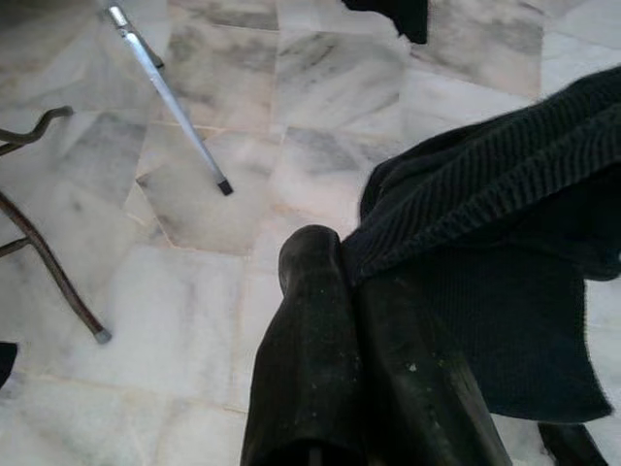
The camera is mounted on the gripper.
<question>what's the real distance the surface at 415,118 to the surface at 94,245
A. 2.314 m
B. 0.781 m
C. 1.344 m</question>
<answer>B. 0.781 m</answer>
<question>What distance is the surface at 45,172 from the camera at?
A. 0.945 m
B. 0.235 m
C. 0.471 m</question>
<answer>A. 0.945 m</answer>
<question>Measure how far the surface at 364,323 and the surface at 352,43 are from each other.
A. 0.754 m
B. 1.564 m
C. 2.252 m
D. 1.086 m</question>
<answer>D. 1.086 m</answer>
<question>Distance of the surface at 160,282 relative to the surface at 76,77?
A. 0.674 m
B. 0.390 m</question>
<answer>A. 0.674 m</answer>
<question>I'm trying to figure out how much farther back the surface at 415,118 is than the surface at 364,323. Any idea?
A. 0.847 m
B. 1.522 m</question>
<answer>A. 0.847 m</answer>
